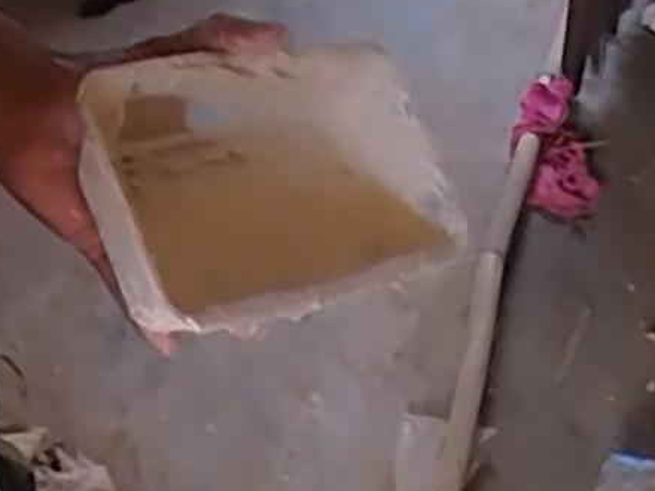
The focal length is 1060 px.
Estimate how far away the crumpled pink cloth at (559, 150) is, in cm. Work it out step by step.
Opposite edges: (539, 76), (581, 220)
Real span ~ 25.7 cm
Span in pixels = sqrt((581 - 539)**2 + (220 - 76)**2) = 150 px
Depth = focal length * real span / span in pixels = 1060 * 25.7 / 150 = 181.6 cm
